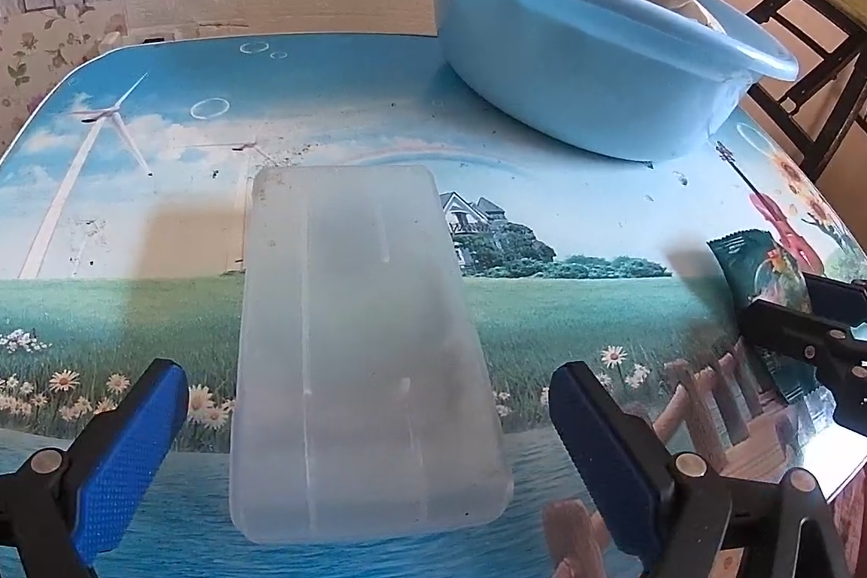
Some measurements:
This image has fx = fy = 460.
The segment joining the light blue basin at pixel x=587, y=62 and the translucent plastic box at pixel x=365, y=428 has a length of 0.167 m.
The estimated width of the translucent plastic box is 0.075 m.
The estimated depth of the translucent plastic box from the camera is 0.121 m.
